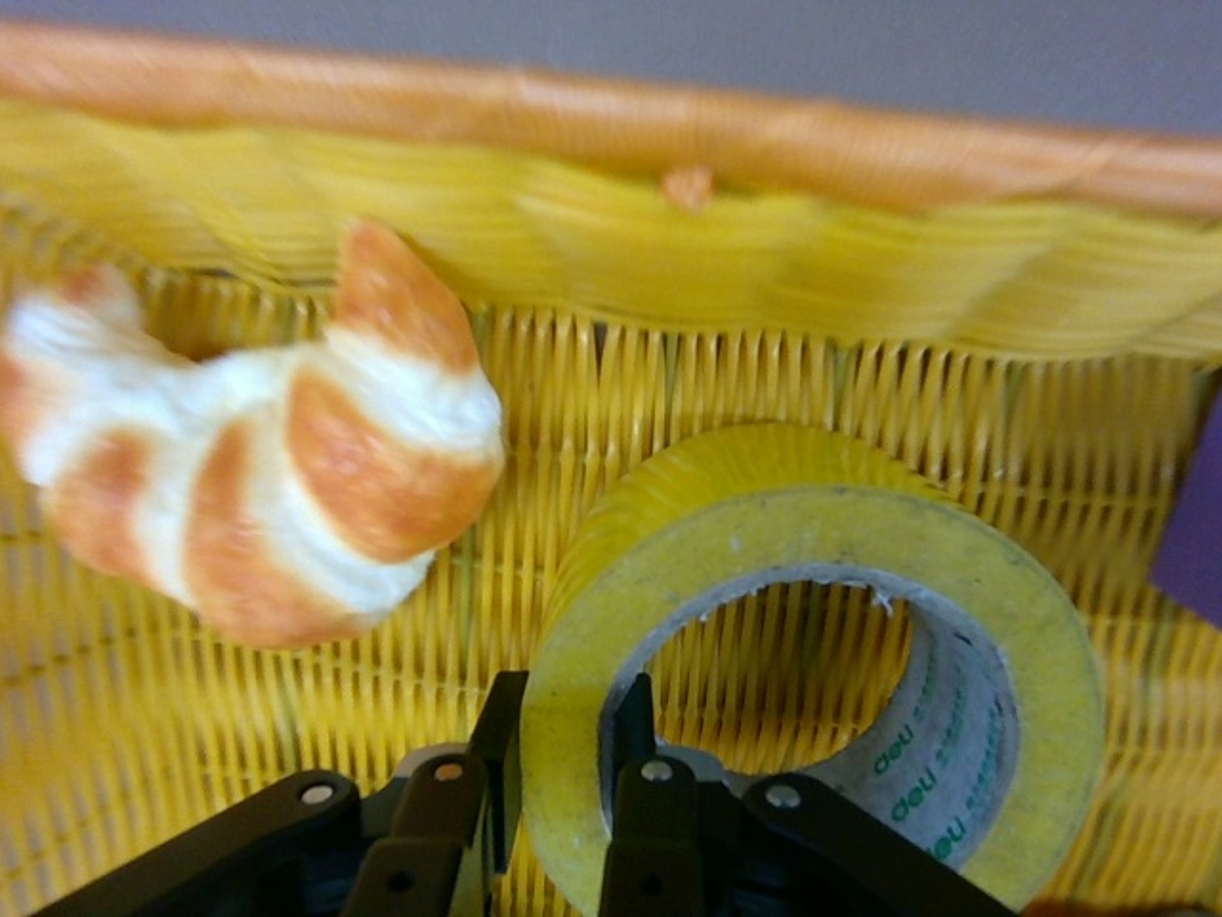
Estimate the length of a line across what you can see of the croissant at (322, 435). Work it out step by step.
True size ≈ 9.6 cm
Edge pixels: (31, 485), (498, 406)
Apparent size = √((498 - 31)² + (485 - 406)²) = 474 px
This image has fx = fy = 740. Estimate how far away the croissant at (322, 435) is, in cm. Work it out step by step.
Distance = focal length · true size / apparent size = 740 · 9.6 / 474 = 15.0 cm
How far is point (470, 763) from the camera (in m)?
0.12
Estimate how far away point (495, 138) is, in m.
0.11
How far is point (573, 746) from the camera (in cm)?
13.9
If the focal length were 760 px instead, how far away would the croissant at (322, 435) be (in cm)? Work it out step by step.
Distance = focal length · true size / apparent size = 760 · 9.6 / 474 = 15.4 cm
